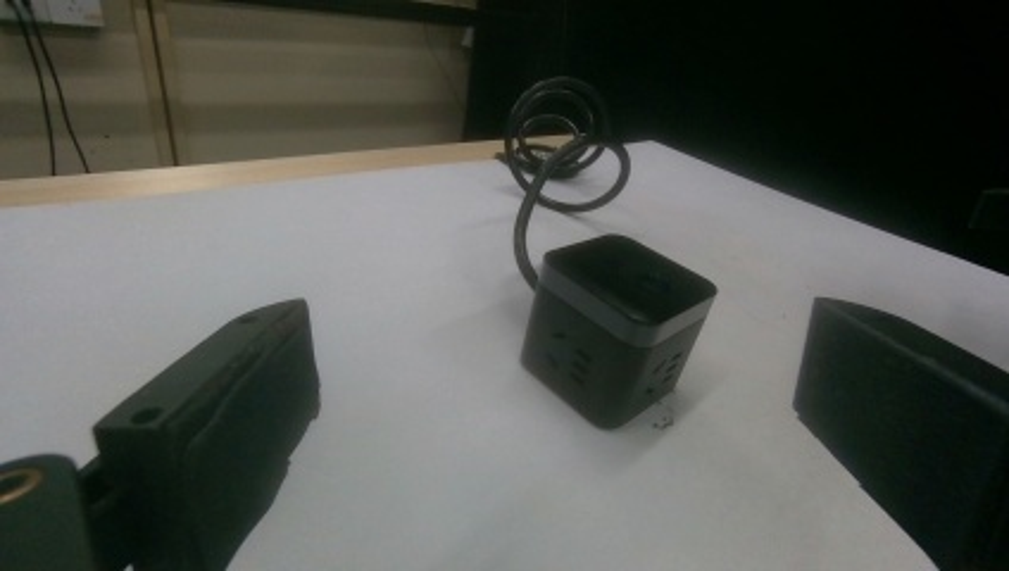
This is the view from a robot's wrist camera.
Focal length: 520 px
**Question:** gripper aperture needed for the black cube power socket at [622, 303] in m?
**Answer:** 0.071 m

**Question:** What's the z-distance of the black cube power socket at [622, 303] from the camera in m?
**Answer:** 0.196 m

